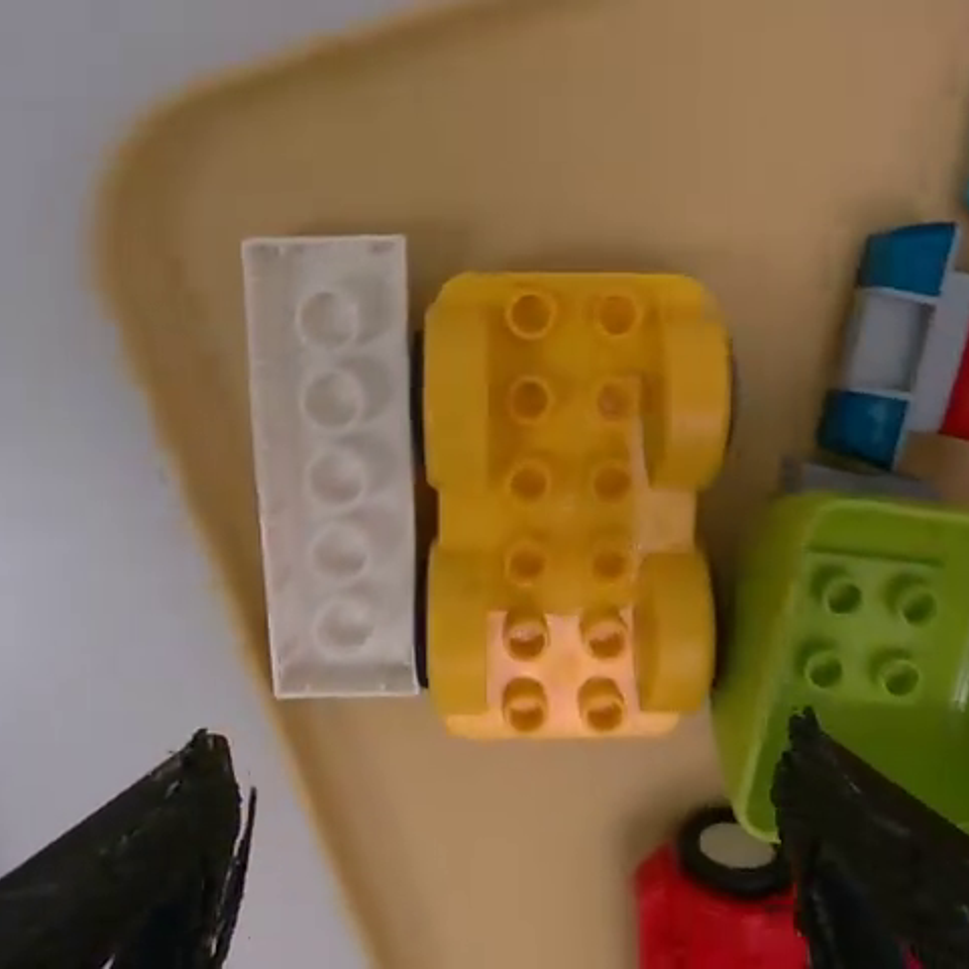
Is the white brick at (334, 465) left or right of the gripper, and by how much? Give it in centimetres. Left 3.3 centimetres.
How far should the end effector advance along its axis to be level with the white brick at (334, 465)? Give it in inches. 3.1 inches.
